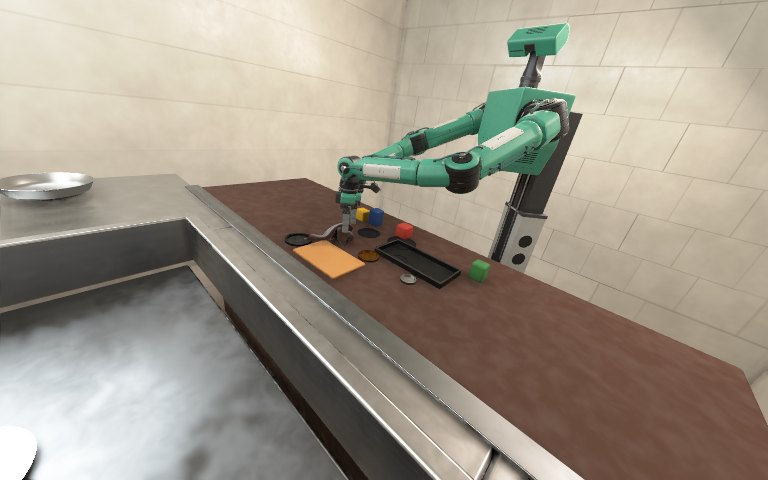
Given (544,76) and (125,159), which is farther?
(544,76)

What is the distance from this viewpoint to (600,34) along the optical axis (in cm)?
186.5

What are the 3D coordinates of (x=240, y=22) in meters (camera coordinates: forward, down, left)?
(1.822, -1.457, 0.961)

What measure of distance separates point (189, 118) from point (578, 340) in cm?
237.8

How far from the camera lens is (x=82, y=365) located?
57.8 centimetres

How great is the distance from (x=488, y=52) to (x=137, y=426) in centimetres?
301.3

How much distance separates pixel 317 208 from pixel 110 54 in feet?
4.690

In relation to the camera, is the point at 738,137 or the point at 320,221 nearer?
the point at 320,221

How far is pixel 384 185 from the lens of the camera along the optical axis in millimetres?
3507

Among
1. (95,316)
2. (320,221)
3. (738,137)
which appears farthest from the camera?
(738,137)

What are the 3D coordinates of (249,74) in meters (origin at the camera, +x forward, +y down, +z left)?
(1.974, -1.201, 0.976)

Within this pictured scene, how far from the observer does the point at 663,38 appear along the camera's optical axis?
66.33 inches

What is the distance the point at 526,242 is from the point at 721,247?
1.527 metres

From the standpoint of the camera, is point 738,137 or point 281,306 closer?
point 281,306

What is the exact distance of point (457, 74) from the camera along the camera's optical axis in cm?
256.4

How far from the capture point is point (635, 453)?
47.3cm

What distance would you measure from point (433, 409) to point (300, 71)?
2.543m

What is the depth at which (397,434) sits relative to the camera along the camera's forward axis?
15.14 inches

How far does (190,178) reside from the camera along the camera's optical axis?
195.0 centimetres

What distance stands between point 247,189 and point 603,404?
5.255 ft

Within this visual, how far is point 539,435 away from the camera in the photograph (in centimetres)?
48.0

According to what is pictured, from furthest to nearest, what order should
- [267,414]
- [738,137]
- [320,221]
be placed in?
1. [738,137]
2. [320,221]
3. [267,414]

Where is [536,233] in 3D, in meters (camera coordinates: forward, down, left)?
(1.283, -0.031, -0.719)
